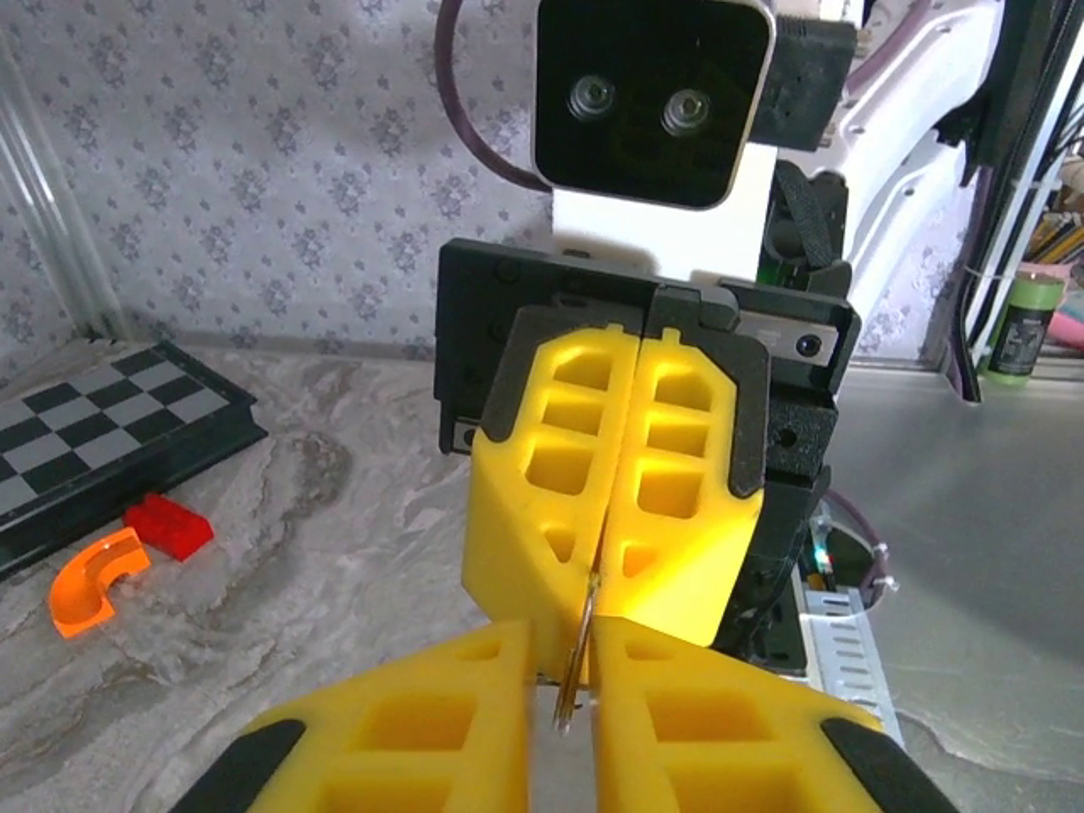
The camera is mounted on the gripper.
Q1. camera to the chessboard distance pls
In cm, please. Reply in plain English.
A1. Seen from the camera, the chessboard lies at a depth of 55.8cm.

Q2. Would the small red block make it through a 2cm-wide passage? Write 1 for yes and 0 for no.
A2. 0

